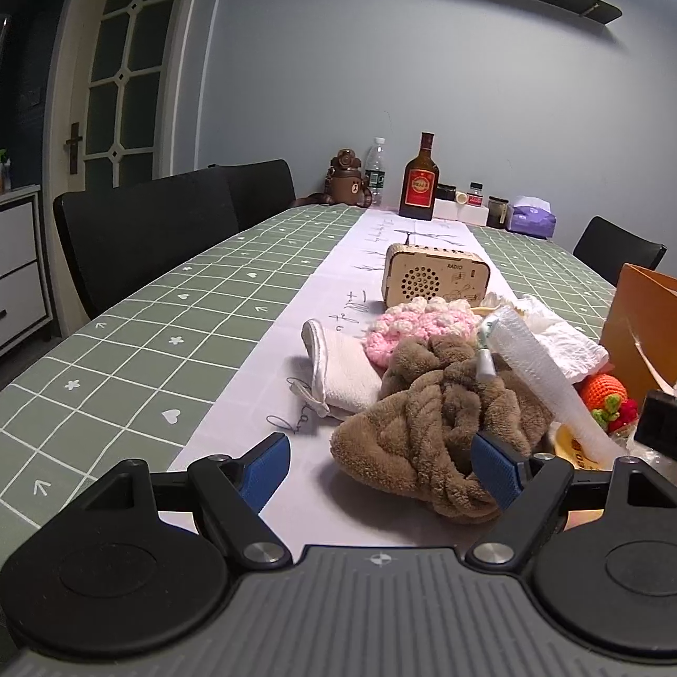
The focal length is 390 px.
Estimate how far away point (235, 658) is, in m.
0.04
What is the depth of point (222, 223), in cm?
65.1
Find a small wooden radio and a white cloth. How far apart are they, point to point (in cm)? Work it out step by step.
Small wooden radio: pixel (414, 270), depth ≈ 41.4 cm
White cloth: pixel (344, 379), depth ≈ 26.6 cm
Offset across the image ≈ 12.0 cm
Depth offset = 41.4 - 26.6 = 14.8 cm
Straight-line distance = √(offset across the image² + depth offset²) = √(12.0² + 14.8²) = 19.1 cm
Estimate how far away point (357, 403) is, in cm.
25.6
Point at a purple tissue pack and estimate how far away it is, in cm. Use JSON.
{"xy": [530, 221], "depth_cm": 111.4}
